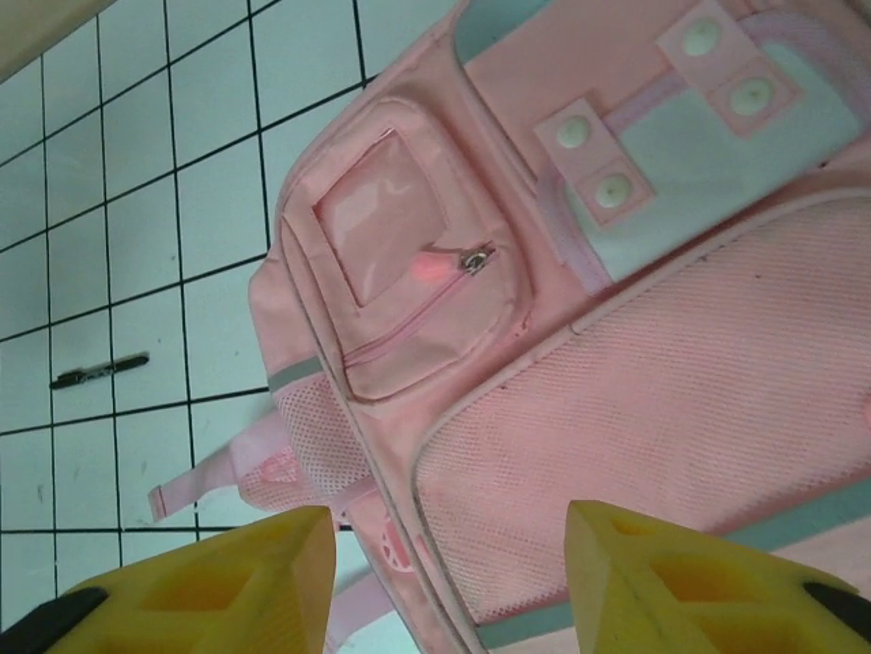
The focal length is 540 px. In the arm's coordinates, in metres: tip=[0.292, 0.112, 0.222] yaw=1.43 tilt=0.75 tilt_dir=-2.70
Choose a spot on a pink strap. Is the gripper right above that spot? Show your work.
Pink strap: at (255, 443)
Spot straight below the gripper: (603, 458)
Offset right in the image ~ -0.233 m
Offset up in the image ~ -0.001 m
Image right, in the arm's axes = (cos(yaw), sin(yaw)) = (cos(1.43), sin(1.43)) = (0.140, 0.990)
Image up, in the arm's axes = (-sin(yaw), cos(yaw)) = (-0.990, 0.140)
Move = offset right * image right + offset up * image up = -0.233 * (0.140, 0.990) + (-0.001) * (-0.990, 0.140) = (-0.032, -0.231) m
Target = tip + move = (0.292, 0.112) + (-0.032, -0.231) = (0.260, -0.119) m
Distance to move = sqrt((-0.032)**2 + (-0.231)**2) = 0.233 m
Lined up (within 0.02 m)? 0.233 >= 0.02, so no
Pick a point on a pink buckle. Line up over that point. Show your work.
Pink buckle: at (705, 47)
Spot straight below the gripper: (603, 458)
Offset right in the image ~ 0.050 m
Offset up in the image ~ 0.159 m
Image right, in the arm's axes = (cos(yaw), sin(yaw)) = (cos(1.43), sin(1.43)) = (0.140, 0.990)
Image up, in the arm's axes = (-sin(yaw), cos(yaw)) = (-0.990, 0.140)
Move = offset right * image right + offset up * image up = 0.050 * (0.140, 0.990) + 0.159 * (-0.990, 0.140) = (-0.150, 0.072) m
Target = tip + move = (0.292, 0.112) + (-0.150, 0.072) = (0.142, 0.184) m
Distance to move = sqrt((-0.150)**2 + 0.072**2) = 0.166 m
Already lined up (within 0.02 m)? 0.166 >= 0.02, so no
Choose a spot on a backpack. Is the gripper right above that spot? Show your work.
Backpack: at (564, 273)
Spot straight below the gripper: (603, 458)
Offset right in the image ~ -0.012 m
Offset up in the image ~ 0.077 m
Image right, in the arm's axes = (cos(yaw), sin(yaw)) = (cos(1.43), sin(1.43)) = (0.140, 0.990)
Image up, in the arm's axes = (-sin(yaw), cos(yaw)) = (-0.990, 0.140)
Move = offset right * image right + offset up * image up = -0.012 * (0.140, 0.990) + 0.077 * (-0.990, 0.140) = (-0.078, -0.001) m
Target = tip + move = (0.292, 0.112) + (-0.078, -0.001) = (0.214, 0.111) m
Distance to move = sqrt((-0.078)**2 + (-0.001)**2) = 0.078 m
Lined up (within 0.02 m)? 0.078 >= 0.02, so no
